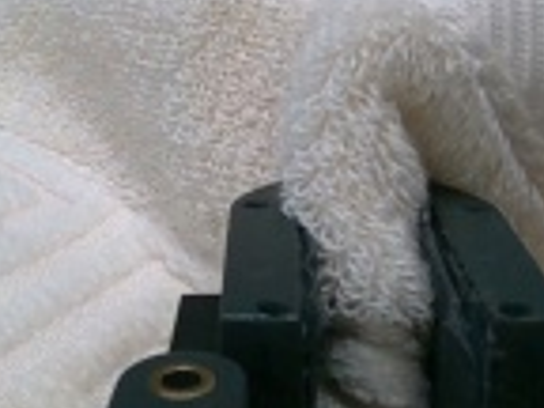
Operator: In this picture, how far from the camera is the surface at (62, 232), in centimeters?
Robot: The camera is 13.7 cm from the surface at (62, 232).
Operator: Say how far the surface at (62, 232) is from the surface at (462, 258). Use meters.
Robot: 0.075 m
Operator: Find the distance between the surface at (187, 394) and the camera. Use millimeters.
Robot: It's 68 mm away.
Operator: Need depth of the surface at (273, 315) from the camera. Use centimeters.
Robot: 7.8 cm from the camera.
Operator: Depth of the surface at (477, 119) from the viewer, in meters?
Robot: Roughly 0.100 m from the viewpoint.
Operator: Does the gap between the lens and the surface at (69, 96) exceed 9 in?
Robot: no
